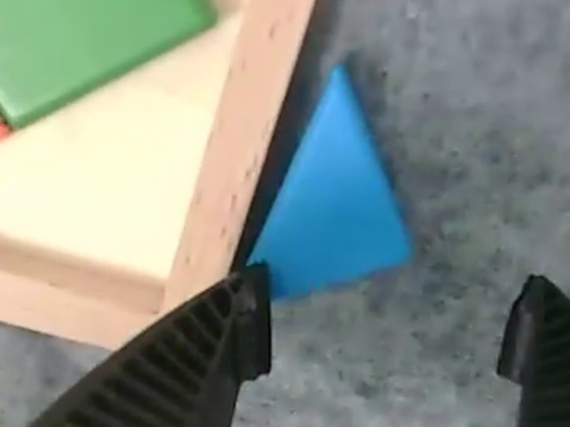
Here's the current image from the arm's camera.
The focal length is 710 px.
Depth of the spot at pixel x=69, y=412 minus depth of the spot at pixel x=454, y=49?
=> -23 mm
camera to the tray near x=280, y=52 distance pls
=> 107 mm
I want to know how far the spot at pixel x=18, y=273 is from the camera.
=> 120 mm
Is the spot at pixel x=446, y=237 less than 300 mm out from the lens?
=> yes
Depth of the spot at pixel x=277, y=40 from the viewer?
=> 107 mm
